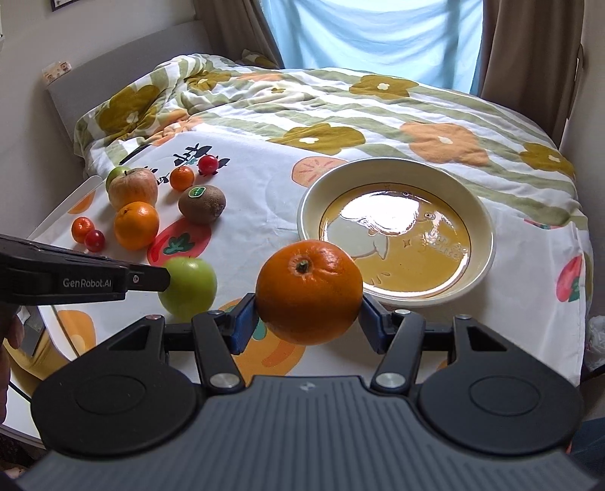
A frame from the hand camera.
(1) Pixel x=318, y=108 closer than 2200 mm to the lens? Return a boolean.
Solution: true
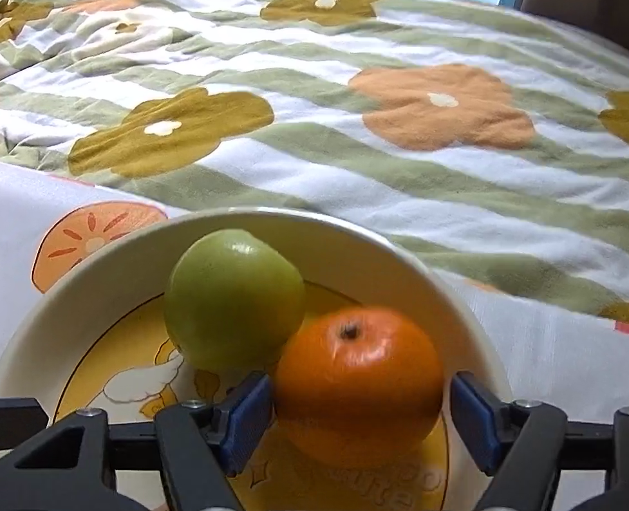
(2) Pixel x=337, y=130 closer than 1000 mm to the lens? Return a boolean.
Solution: true
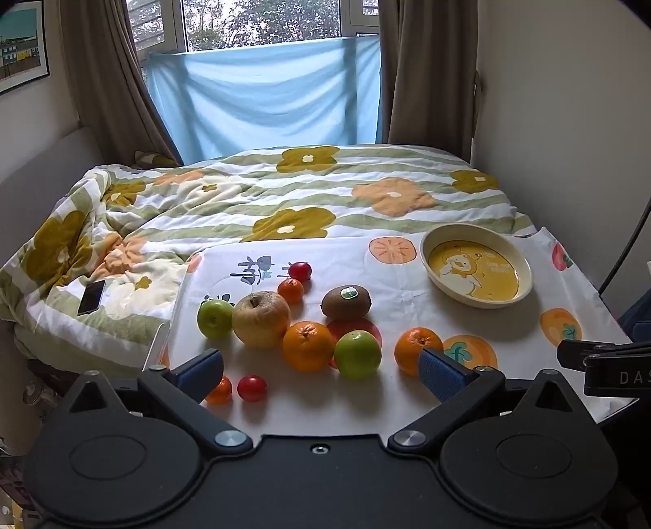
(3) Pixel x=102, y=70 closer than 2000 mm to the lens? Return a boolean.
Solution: true
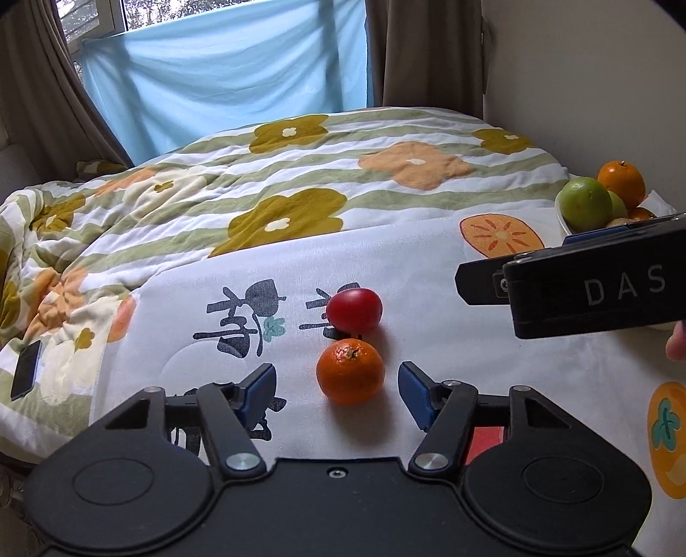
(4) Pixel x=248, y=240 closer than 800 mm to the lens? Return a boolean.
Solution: true
